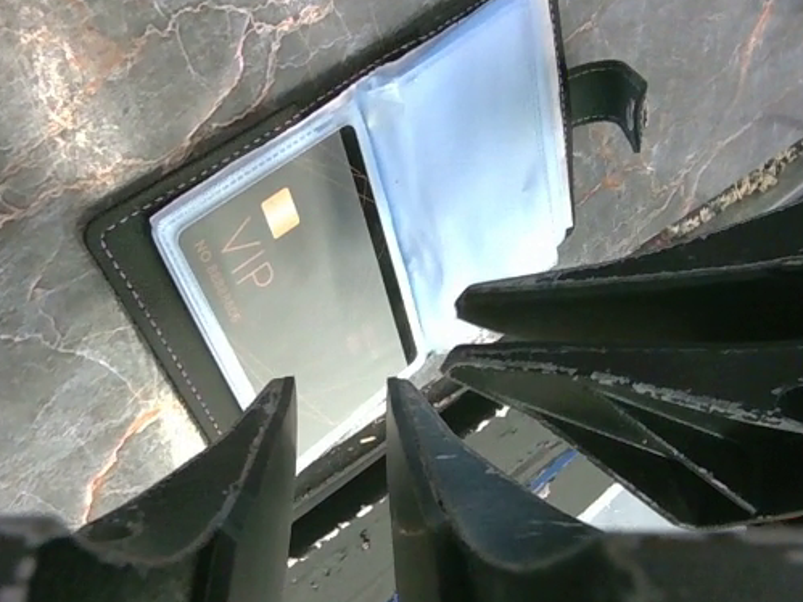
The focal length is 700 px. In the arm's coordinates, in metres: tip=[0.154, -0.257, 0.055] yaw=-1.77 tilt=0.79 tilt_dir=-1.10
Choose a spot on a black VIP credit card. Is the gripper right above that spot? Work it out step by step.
Black VIP credit card: at (288, 256)
Going straight down, the gripper lands at: (244, 329)
Offset right in the picture ≈ 0.013 m
Offset up in the picture ≈ 0.017 m
Picture right, in the arm's axes = (cos(yaw), sin(yaw)) = (cos(-1.77), sin(-1.77)) = (-0.198, -0.980)
Picture up, in the arm's axes = (-sin(yaw), cos(yaw)) = (0.980, -0.198)
Move = offset right × picture right + offset up × picture up = 0.013 × (-0.198, -0.980) + 0.017 × (0.980, -0.198) = (0.014, -0.016) m
New position = tip + move = (0.154, -0.257) + (0.014, -0.016) = (0.168, -0.273) m
Length of the move = √(0.014² + (-0.016)²) = 0.021 m
Lined up (within 0.02 m)? 0.021 ≥ 0.02, so no
